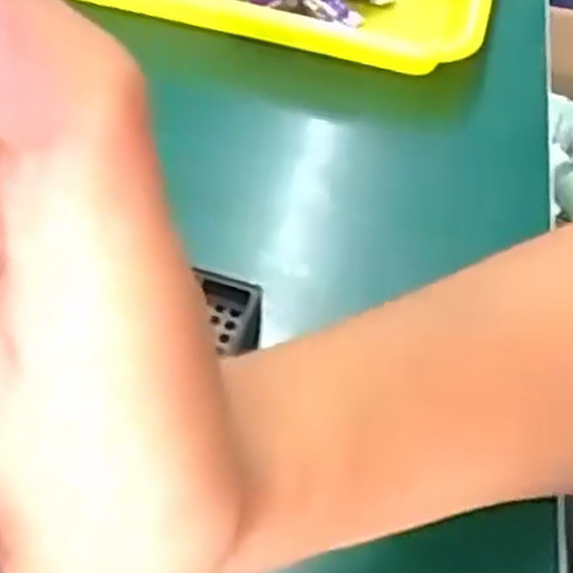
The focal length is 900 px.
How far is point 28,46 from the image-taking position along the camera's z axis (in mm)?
99

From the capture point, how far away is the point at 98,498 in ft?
0.430

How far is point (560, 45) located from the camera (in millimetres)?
988

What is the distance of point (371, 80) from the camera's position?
0.453 meters

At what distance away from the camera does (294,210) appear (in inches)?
15.32

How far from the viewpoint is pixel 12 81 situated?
3.93 inches

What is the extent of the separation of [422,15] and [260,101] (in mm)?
111

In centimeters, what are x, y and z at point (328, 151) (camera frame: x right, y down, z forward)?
(2.0, -6.3, 41.2)

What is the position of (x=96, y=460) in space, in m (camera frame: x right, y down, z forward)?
(-0.026, 0.024, 0.129)

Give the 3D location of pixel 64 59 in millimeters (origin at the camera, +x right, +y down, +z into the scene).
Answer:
(-26, -26, 102)

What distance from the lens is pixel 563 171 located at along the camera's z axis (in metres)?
0.897

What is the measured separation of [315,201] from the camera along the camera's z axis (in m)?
0.394

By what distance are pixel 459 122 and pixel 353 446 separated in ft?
0.912

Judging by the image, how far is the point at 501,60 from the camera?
17.90 inches

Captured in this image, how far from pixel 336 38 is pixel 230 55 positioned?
0.065 meters

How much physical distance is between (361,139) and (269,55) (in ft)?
0.262
